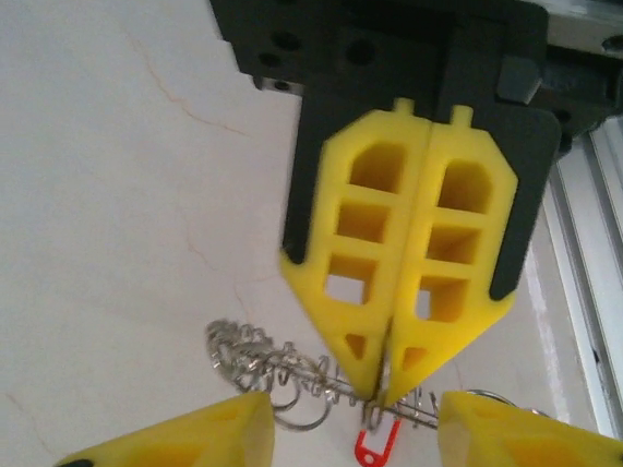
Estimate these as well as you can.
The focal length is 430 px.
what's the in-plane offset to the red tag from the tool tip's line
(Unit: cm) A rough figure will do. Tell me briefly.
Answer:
Slide 1 centimeter right and 16 centimeters down.
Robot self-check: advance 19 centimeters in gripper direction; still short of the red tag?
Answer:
no
